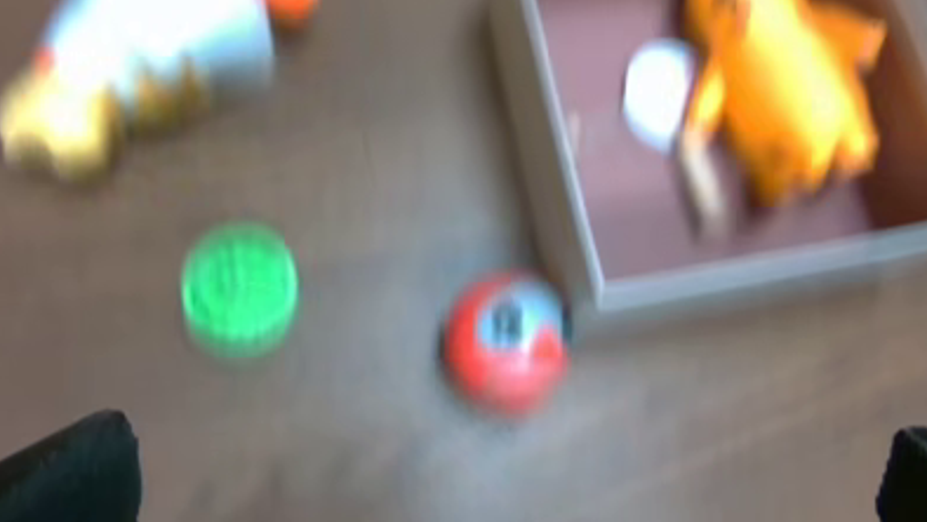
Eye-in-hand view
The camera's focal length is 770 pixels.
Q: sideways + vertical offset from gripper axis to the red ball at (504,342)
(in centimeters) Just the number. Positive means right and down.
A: (-0.3, 13.1)
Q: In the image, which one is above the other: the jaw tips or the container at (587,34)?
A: the container at (587,34)
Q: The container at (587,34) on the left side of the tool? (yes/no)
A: no
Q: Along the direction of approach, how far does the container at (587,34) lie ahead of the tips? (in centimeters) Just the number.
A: 36.2
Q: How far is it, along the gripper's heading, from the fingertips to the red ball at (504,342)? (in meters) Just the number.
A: 0.190
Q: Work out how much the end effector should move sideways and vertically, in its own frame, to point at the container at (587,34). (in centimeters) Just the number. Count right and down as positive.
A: (4.2, 4.5)
